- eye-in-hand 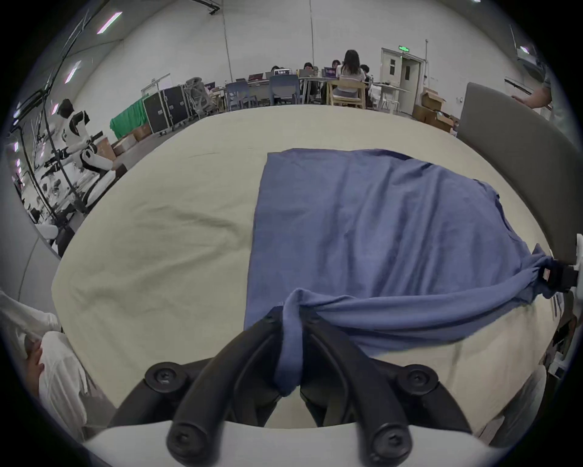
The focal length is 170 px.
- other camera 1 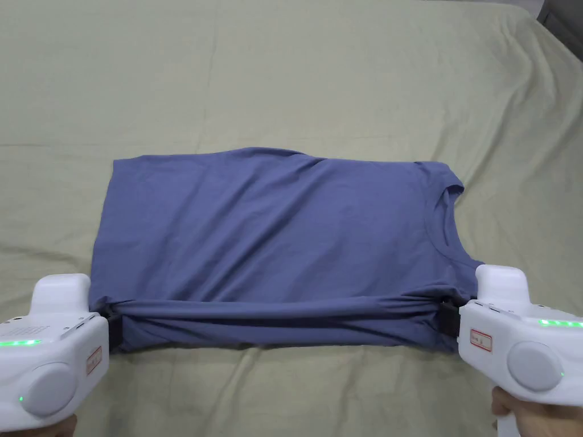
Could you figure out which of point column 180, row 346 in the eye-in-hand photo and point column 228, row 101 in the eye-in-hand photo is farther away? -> point column 228, row 101 in the eye-in-hand photo
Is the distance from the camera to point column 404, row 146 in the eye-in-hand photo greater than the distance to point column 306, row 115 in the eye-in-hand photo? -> no
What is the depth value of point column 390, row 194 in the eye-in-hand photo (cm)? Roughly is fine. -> 27
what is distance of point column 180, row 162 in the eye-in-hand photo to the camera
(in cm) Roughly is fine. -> 45
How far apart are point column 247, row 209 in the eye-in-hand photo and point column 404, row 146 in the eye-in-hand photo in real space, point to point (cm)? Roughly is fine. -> 55
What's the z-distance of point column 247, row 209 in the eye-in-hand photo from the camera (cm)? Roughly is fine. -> 27
